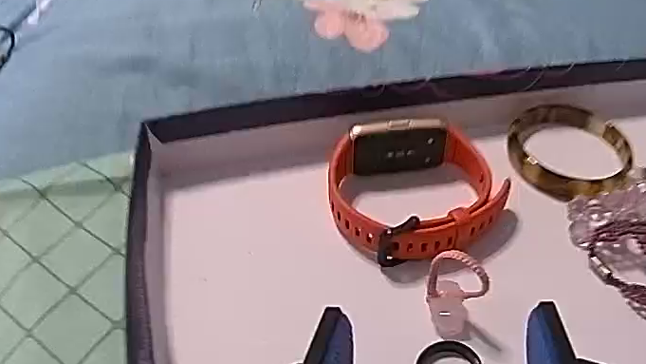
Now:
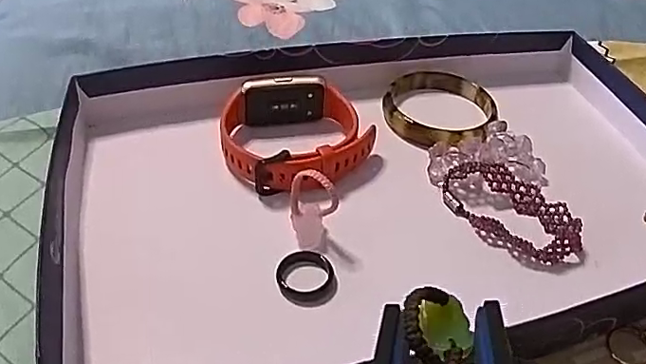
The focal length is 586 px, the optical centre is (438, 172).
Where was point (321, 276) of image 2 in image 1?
out of view
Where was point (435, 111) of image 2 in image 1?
[568, 155]
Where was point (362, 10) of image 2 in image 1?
[449, 19]
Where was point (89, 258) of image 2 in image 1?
[182, 352]
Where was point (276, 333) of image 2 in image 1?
out of view
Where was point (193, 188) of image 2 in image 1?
[299, 258]
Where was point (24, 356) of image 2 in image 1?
out of view
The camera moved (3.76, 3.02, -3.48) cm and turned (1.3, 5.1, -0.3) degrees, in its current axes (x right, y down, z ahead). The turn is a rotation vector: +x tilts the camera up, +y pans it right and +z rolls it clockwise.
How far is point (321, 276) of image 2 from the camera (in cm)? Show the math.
In image 1: out of view, so can't triangulate
Depth by eye ≈ 22.2 cm
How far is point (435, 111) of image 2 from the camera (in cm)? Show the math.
In image 1: (568, 155)
Lens distortion: small
Corrected for the turn = (568, 155) rotated by (-1.3, -5.1, 0.3) degrees = (514, 169)
Disparity in x = 514 - 435 = 79 px
Pixels from centre = 514 - 438 = 76 px
Depth = (focal length · move right - pixels from centre · move ahead) / disparity = (586 · 3.76 - 76 · (-3.48)) / 79 = (2203.36 - (-264.48)) / 79 = 2467.84 / 79 = 31.2 cm
